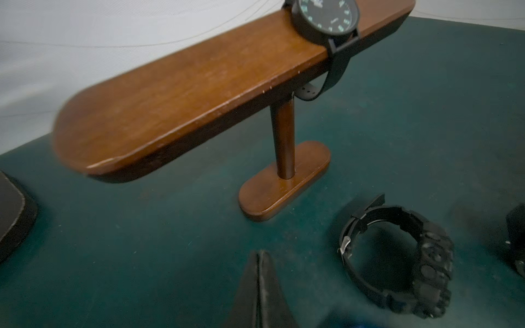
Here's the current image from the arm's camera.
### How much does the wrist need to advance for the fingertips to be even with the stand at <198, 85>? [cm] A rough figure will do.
3 cm

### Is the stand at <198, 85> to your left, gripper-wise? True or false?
true

